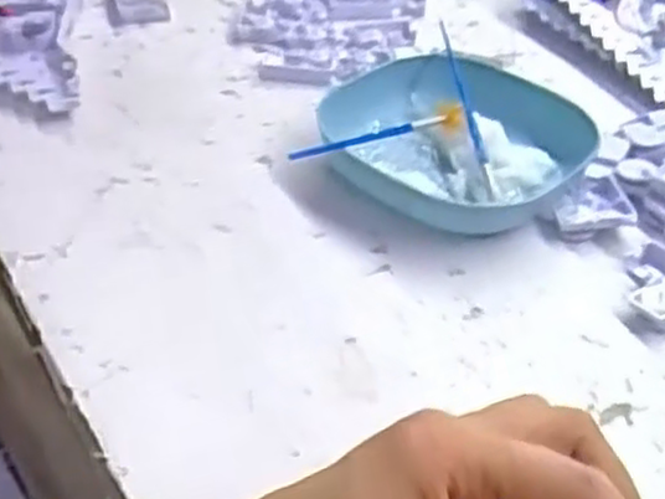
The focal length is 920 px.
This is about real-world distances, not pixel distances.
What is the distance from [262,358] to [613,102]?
12.72 inches

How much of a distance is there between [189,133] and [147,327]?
0.537 feet

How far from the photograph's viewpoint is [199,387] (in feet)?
1.28

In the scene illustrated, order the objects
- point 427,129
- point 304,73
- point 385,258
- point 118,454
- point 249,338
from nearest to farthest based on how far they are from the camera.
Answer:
point 118,454, point 249,338, point 385,258, point 427,129, point 304,73

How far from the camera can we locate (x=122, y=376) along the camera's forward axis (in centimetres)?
39.3

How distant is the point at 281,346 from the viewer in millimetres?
414

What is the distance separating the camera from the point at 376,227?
1.572ft

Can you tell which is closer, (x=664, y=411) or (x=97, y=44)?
(x=664, y=411)

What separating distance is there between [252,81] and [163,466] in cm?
29.6

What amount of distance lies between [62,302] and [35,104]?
0.531 ft

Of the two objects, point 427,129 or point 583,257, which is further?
point 427,129

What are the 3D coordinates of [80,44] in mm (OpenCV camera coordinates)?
(-166, -136, 617)

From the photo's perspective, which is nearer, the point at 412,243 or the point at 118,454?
the point at 118,454

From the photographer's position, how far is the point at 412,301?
442 millimetres

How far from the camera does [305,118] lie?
21.90 inches

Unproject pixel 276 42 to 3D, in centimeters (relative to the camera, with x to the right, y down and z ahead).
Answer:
(-3.8, -13.9, 62.6)

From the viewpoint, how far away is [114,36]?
62.8cm

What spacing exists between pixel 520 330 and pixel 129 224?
0.20m

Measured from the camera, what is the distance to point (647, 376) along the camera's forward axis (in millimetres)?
416

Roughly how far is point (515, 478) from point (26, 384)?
0.83 meters

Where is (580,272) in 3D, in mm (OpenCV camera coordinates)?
(126, 12, 467)

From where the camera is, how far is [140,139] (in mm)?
534

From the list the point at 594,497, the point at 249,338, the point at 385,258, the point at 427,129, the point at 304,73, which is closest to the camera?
the point at 594,497
